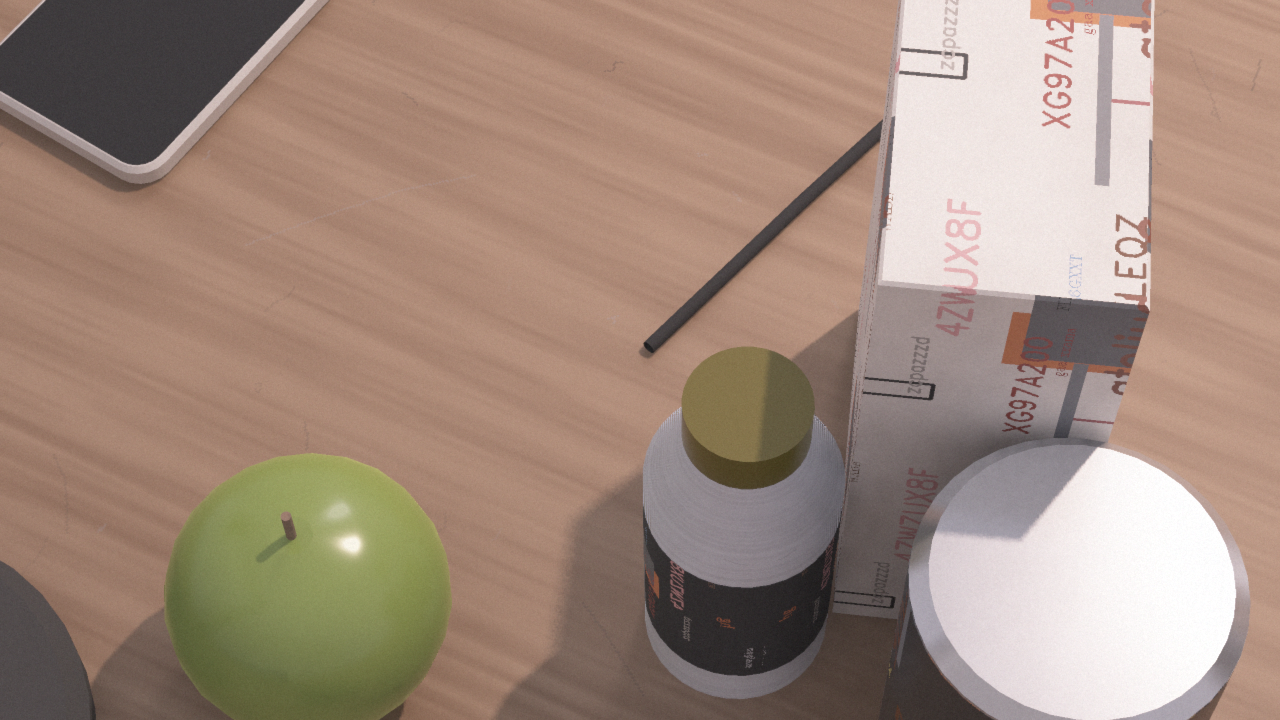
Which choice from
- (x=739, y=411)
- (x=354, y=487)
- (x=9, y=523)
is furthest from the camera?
(x=9, y=523)

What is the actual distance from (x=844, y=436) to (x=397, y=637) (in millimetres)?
149

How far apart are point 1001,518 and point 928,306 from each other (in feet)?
0.18

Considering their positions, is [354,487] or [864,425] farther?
[354,487]

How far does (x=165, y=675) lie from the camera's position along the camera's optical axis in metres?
0.64

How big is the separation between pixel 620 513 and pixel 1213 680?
193 mm

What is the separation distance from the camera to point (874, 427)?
0.56 m

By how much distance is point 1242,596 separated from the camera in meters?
0.53

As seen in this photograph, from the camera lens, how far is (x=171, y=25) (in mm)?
735

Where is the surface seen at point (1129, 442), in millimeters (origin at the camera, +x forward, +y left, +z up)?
(668, -135, -23)

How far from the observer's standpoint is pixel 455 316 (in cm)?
69.1

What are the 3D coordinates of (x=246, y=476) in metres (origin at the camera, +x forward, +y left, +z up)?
(0.599, 0.097, -0.029)

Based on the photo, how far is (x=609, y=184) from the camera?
0.71 meters

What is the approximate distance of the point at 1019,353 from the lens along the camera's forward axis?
52.1cm

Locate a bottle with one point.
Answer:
(741, 526)

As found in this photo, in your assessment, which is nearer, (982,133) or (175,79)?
(982,133)

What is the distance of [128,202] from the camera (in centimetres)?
71.2

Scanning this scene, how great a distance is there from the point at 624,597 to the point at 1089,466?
15.3 centimetres
